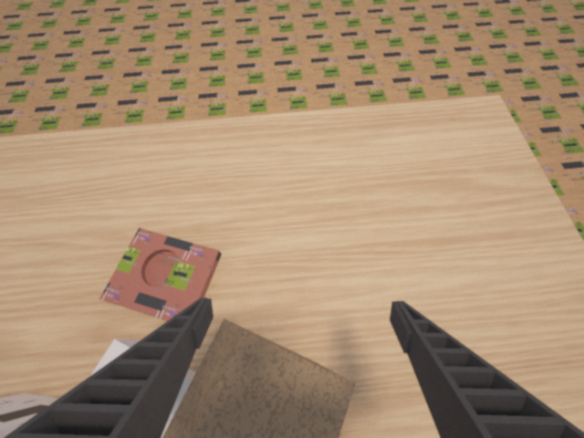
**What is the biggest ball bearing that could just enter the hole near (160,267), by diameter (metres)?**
0.03 meters

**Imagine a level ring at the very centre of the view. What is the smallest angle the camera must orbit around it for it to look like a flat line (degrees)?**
66 degrees

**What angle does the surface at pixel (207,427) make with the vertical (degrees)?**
60 degrees

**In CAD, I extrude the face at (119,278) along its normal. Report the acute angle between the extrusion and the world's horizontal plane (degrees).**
90 degrees

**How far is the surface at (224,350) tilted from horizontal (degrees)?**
60 degrees

